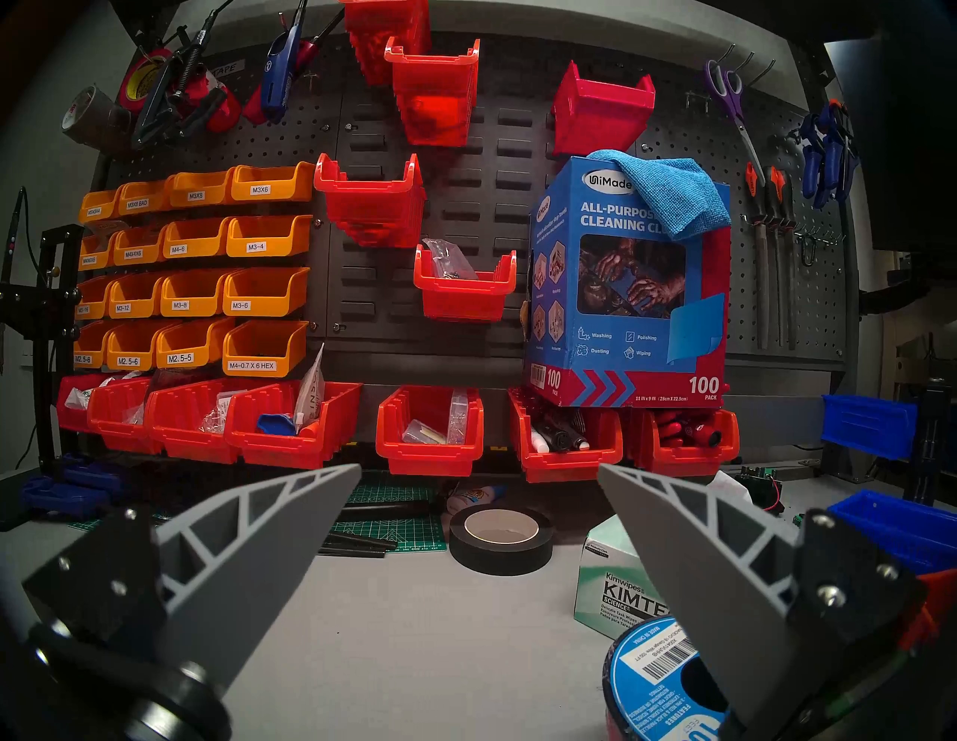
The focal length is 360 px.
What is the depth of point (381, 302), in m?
0.52
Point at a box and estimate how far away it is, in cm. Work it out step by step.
Pixel: (629, 304)
Opposite edges: (624, 405), (632, 183)
Apparent size = √((632 - 624)² + (405 - 183)²) = 222 px
Actual size ≈ 21.4 cm
Distance = focal length · actual size / apparent size = 360 · 21.4 / 222 = 34.7 cm
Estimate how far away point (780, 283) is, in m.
0.52
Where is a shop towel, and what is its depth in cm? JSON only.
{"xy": [676, 189], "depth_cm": 30.8}
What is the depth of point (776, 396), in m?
0.52
